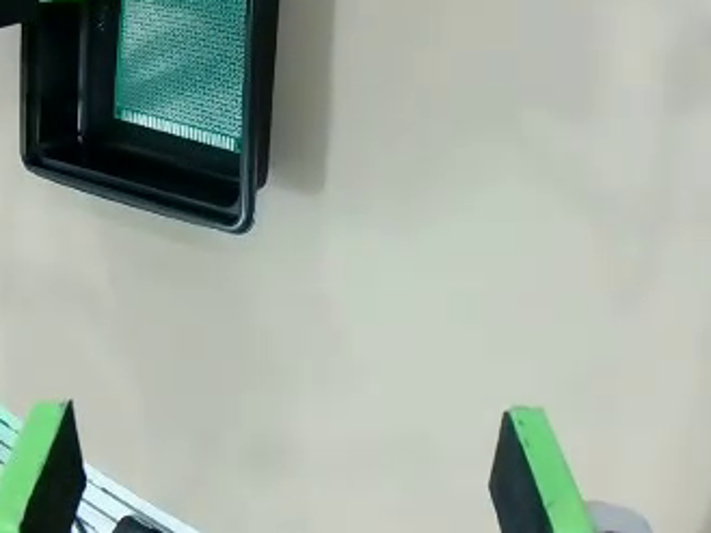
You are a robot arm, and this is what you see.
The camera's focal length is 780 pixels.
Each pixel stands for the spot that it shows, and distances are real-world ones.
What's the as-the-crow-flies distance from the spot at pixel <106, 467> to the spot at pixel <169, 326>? 12.4 centimetres
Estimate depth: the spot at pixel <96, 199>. 37.3 centimetres
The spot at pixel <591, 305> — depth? 26.0 centimetres
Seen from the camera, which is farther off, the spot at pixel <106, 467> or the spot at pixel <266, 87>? the spot at pixel <106, 467>
